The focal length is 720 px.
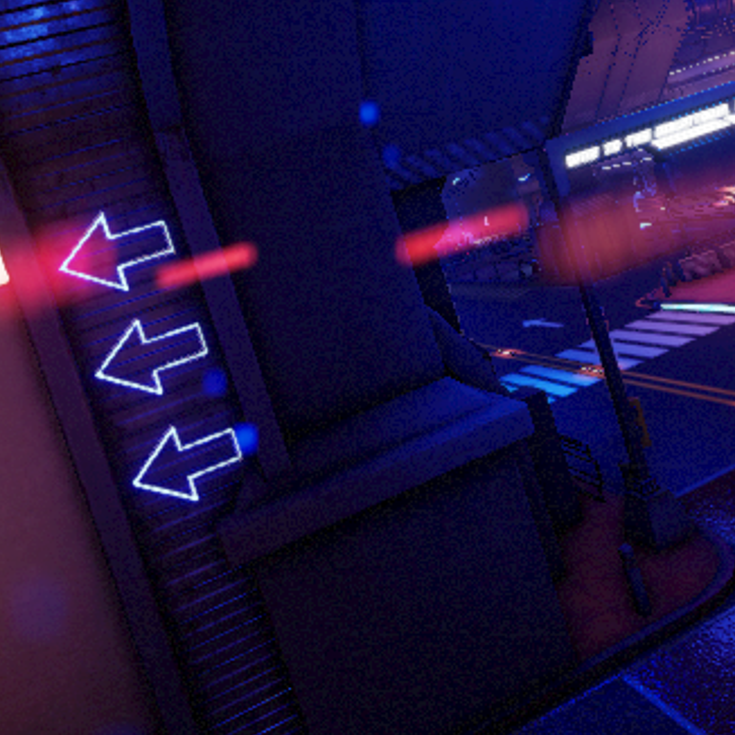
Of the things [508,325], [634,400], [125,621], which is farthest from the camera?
[508,325]

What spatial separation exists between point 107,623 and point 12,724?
5.14 feet

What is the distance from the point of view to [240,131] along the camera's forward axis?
903cm

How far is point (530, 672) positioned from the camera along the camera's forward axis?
11.1 meters

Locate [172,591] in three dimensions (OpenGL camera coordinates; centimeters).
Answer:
(-252, -277, -960)

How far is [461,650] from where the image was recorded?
10.7 metres

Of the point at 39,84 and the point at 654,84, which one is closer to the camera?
the point at 39,84

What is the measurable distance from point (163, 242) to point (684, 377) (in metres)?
16.7

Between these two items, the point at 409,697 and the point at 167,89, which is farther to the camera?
the point at 409,697

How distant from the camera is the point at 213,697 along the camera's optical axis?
32.7ft

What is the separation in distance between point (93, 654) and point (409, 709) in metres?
4.23

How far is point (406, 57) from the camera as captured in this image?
433 inches

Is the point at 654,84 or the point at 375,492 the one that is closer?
the point at 375,492

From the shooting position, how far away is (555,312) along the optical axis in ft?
107

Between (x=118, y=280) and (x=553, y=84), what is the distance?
888 centimetres

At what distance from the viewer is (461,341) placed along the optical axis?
12353 millimetres

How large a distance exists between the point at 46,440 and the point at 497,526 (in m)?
6.21

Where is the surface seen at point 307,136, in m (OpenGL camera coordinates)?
(-0.83, 3.19, -9.48)

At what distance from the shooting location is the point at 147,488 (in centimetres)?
931

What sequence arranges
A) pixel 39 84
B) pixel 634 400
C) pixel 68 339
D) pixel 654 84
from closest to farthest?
pixel 39 84, pixel 68 339, pixel 634 400, pixel 654 84

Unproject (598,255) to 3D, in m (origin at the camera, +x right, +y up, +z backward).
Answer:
(11.40, 5.79, -36.39)

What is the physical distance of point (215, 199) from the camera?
361 inches

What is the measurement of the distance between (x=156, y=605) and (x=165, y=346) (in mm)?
3178
